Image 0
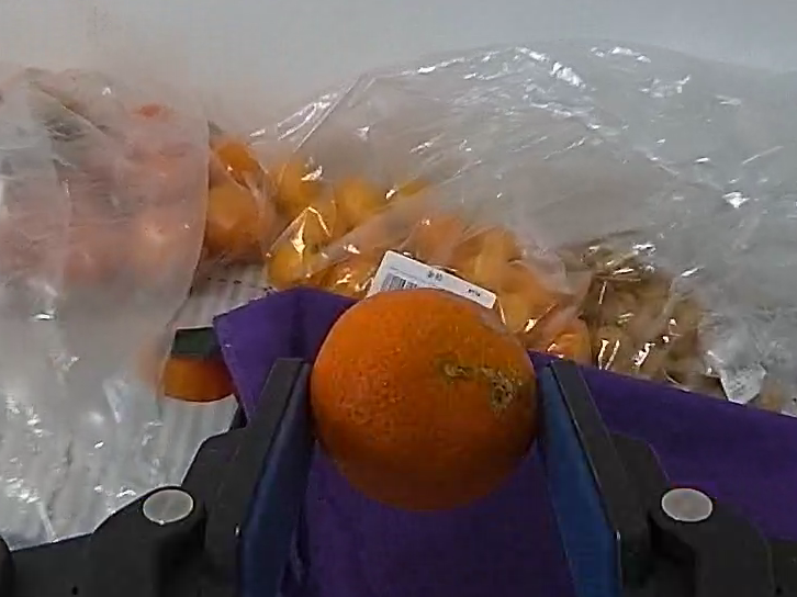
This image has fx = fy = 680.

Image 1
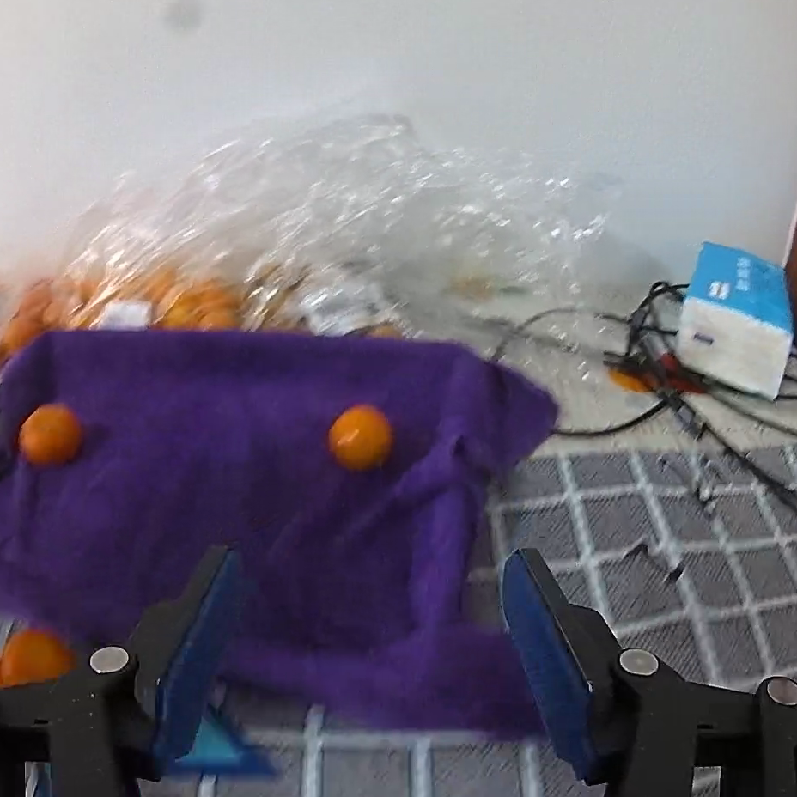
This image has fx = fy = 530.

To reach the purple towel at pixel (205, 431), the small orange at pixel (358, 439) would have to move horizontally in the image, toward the left.
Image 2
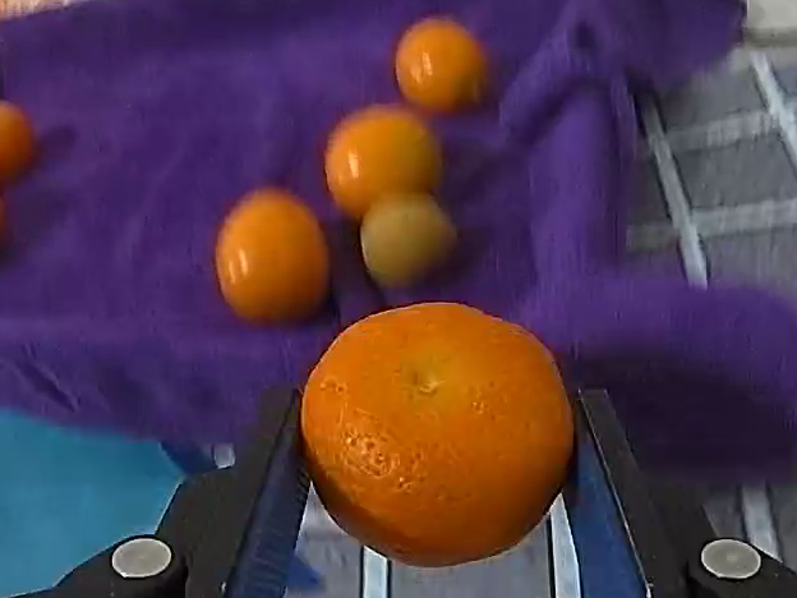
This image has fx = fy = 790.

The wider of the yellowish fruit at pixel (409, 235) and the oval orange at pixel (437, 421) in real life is the oval orange.
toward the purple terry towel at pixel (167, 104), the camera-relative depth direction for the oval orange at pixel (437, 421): farther
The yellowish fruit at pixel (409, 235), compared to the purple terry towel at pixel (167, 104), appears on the right side in the image.
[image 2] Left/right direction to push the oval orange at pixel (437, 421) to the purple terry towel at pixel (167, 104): left.
